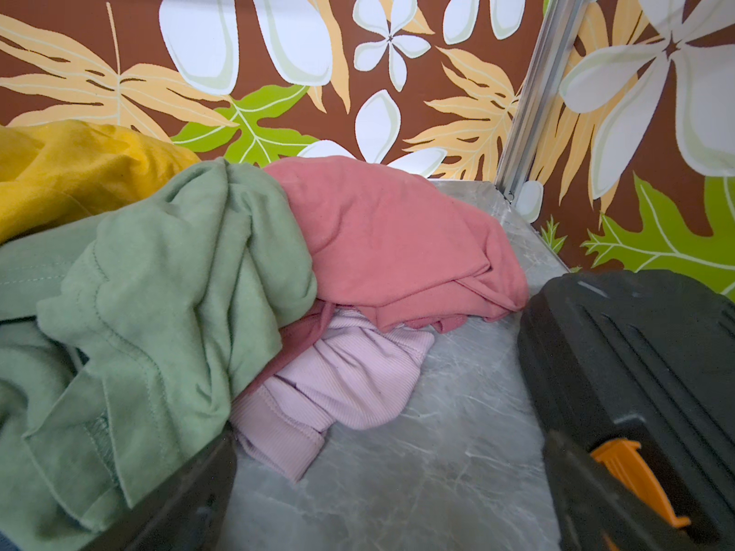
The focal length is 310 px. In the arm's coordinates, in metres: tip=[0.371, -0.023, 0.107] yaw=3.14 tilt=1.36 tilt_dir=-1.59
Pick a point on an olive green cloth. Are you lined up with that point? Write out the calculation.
Olive green cloth: at (190, 278)
Where the gripper would land if lowered vertically: (371, 542)
Gap right in the image ≈ -0.087 m
Gap up in the image ≈ 0.067 m
Image right, in the arm's axes = (cos(yaw), sin(yaw)) = (cos(3.14), sin(3.14)) = (-1.000, 0.002)
Image up, in the arm's axes = (-sin(yaw), cos(yaw)) = (-0.002, -1.000)
Move = gap right × image right + gap up × image up = -0.087 × (-1.000, 0.002) + 0.067 × (-0.002, -1.000) = (0.087, -0.067) m
Goal = tip + move = (0.371, -0.023) + (0.087, -0.067) = (0.458, -0.090) m
Length of the move = √(0.087² + (-0.067)²) = 0.110 m
Lined up (within 0.02 m)? 0.110 ≥ 0.02, so no
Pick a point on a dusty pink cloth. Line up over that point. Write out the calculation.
Dusty pink cloth: at (349, 381)
Where the gripper would land if lowered vertically: (371, 542)
Gap right in the image ≈ -0.016 m
Gap up in the image ≈ 0.070 m
Image right, in the arm's axes = (cos(yaw), sin(yaw)) = (cos(3.14), sin(3.14)) = (-1.000, 0.002)
Image up, in the arm's axes = (-sin(yaw), cos(yaw)) = (-0.002, -1.000)
Move = gap right × image right + gap up × image up = -0.016 × (-1.000, 0.002) + 0.070 × (-0.002, -1.000) = (0.016, -0.070) m
Goal = tip + move = (0.371, -0.023) + (0.016, -0.070) = (0.387, -0.093) m
Length of the move = √(0.016² + (-0.070)²) = 0.072 m
Lined up already (within 0.02 m)? 0.072 ≥ 0.02, so no
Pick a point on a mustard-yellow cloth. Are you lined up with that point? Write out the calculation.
Mustard-yellow cloth: at (31, 178)
Where the gripper would land if lowered vertically: (371, 542)
Gap right in the image ≈ -0.198 m
Gap up in the image ≈ 0.127 m
Image right, in the arm's axes = (cos(yaw), sin(yaw)) = (cos(3.14), sin(3.14)) = (-1.000, 0.002)
Image up, in the arm's axes = (-sin(yaw), cos(yaw)) = (-0.002, -1.000)
Move = gap right × image right + gap up × image up = -0.198 × (-1.000, 0.002) + 0.127 × (-0.002, -1.000) = (0.198, -0.127) m
Goal = tip + move = (0.371, -0.023) + (0.198, -0.127) = (0.569, -0.150) m
Length of the move = √(0.198² + (-0.127)²) = 0.235 m
Lined up (within 0.02 m)? 0.235 ≥ 0.02, so no
